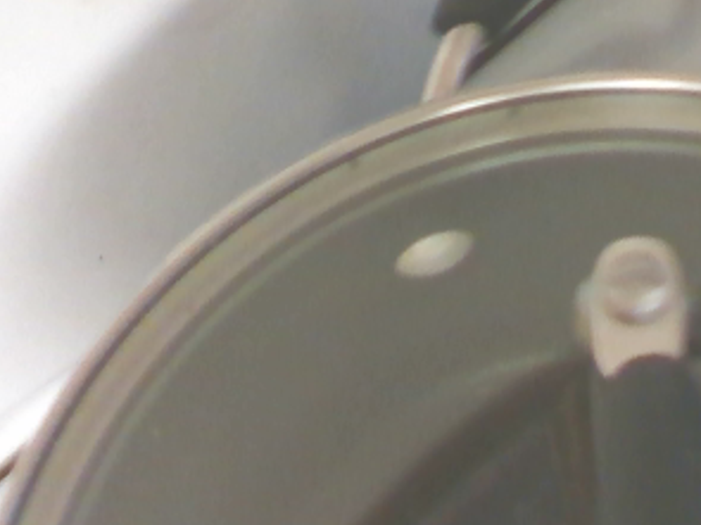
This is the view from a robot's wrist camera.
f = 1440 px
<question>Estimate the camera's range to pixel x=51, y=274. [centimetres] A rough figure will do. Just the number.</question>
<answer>28</answer>
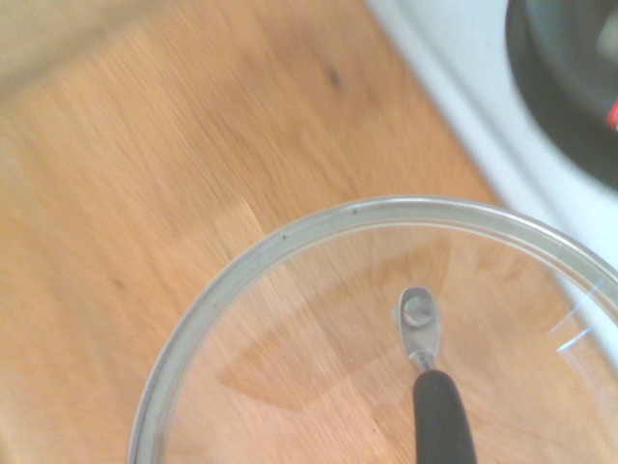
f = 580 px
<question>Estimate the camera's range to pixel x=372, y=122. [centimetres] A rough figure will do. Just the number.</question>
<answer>30</answer>
